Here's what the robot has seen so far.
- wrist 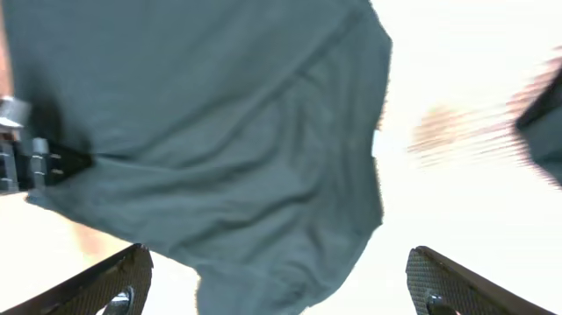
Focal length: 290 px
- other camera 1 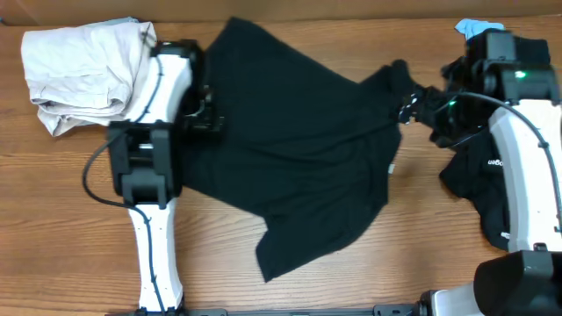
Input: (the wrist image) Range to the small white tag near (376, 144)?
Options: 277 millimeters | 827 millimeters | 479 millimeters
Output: 277 millimeters
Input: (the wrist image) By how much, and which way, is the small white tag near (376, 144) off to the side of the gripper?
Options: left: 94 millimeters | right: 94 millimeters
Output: right: 94 millimeters
